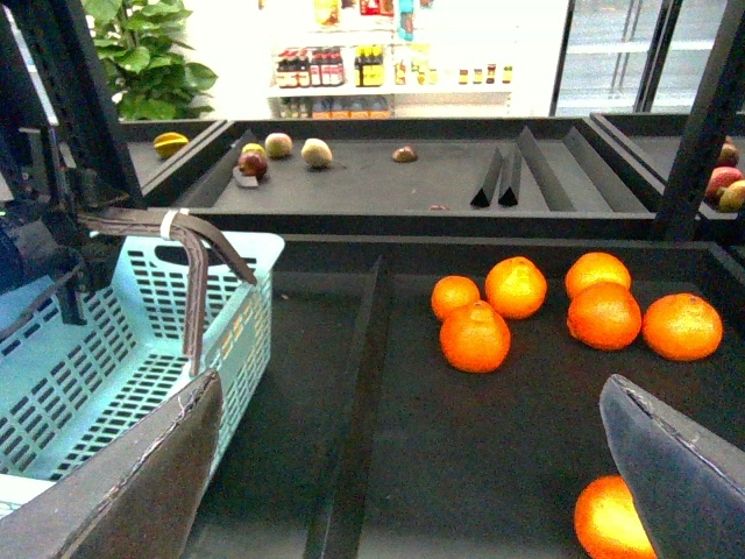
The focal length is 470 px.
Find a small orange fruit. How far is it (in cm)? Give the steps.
Location: (681, 326)
Opposite edges: (682, 294), (682, 360)
Span in the image = 360 - 294 = 66 px
True span: about 9.1 cm
Distance = focal length * true span / span in the image = 470 * 9.1 / 66 = 64.8 cm
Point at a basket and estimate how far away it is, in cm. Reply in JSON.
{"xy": [78, 383], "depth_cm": 58.9}
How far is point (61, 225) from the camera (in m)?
0.336
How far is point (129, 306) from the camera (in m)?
0.674
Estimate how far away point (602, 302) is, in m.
0.649
